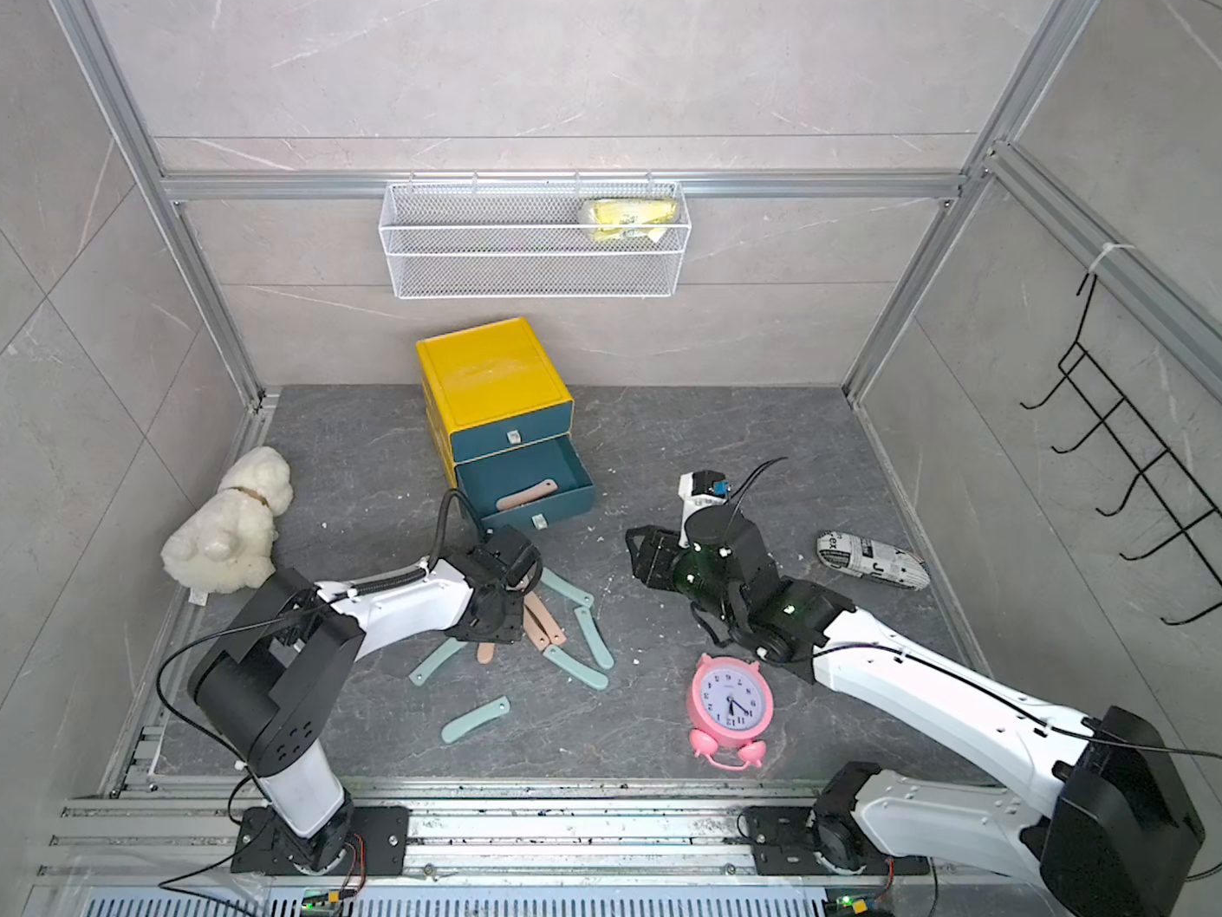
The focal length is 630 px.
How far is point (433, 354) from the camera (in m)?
0.972
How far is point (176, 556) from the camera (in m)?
0.886
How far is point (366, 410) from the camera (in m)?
1.204
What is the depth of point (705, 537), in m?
0.610
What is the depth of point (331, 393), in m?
1.238
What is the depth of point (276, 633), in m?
0.514
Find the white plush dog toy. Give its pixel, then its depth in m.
(224, 546), 0.869 m
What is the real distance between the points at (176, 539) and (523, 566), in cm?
51.1
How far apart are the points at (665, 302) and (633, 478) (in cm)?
31.5
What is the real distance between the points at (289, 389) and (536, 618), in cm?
68.2
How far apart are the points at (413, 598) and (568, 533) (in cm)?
47.8
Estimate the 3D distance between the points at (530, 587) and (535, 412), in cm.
24.6
